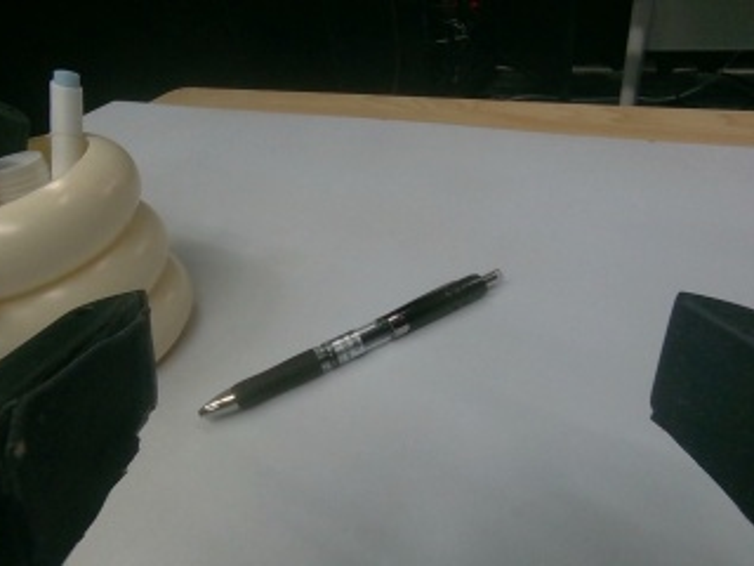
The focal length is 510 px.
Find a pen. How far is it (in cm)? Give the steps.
Pixel: (453, 295)
Edge pixels: (202, 415), (500, 274)
Size in pixels = sqrt((500 - 202)^2 + (415 - 274)^2) = 330 px
Physical size ≈ 14.9 cm
Distance from the camera = focal length * physical size / size in pixels = 510 * 14.9 / 330 = 23.0 cm
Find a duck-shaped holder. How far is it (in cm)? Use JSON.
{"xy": [8, 262], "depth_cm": 18.5}
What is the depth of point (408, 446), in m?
0.191
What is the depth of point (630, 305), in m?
0.223
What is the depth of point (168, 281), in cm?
24.5
